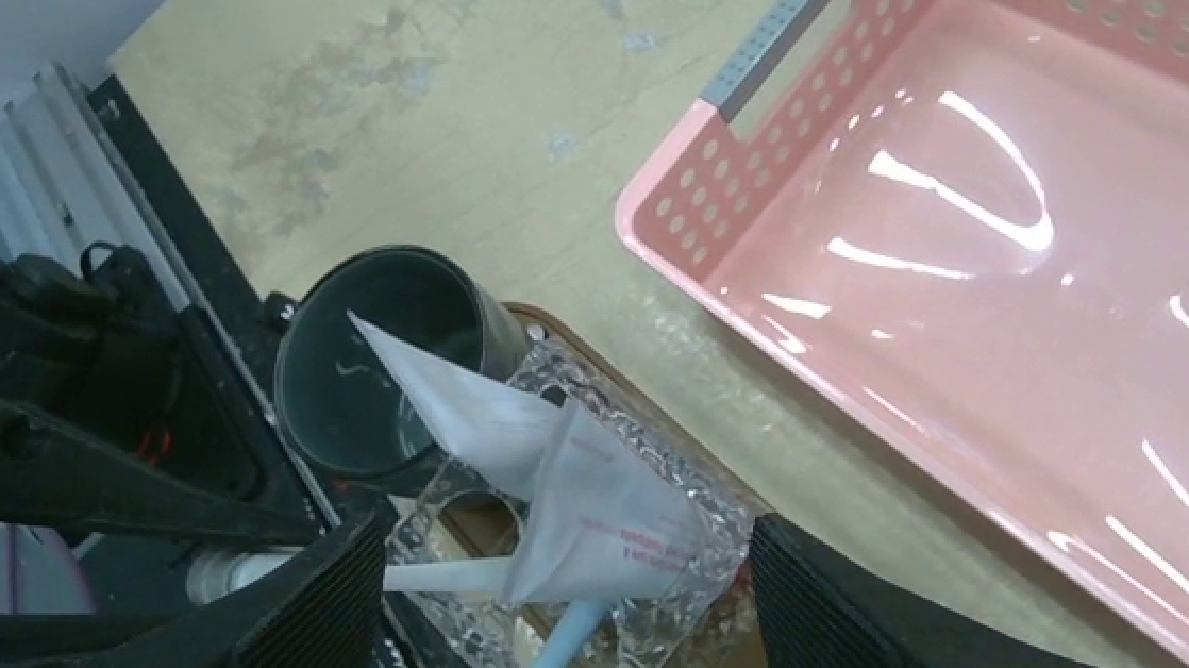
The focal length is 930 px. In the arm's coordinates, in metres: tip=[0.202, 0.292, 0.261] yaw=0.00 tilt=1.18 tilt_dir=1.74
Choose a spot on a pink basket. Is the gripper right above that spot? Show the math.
Pink basket: pixel (1075, 226)
Spot straight below the gripper: (807, 628)
Error right in the picture ≈ 0.123 m
Error up in the picture ≈ 0.149 m
Picture right, in the arm's axes = (cos(yaw), sin(yaw)) = (cos(0.00), sin(0.00)) = (1.000, 0.000)
Picture up, in the arm's axes = (-sin(yaw), cos(yaw)) = (0.000, 1.000)
Move = error right × picture right + error up × picture up = 0.123 × (1.000, 0.000) + 0.149 × (0.000, 1.000) = (0.123, 0.149) m
Goal = tip + move = (0.202, 0.292) + (0.123, 0.149) = (0.325, 0.441) m
Length of the move = √(0.123² + 0.149²) = 0.193 m
Lined up (within 0.02 m)? 0.193 ≥ 0.02, so no
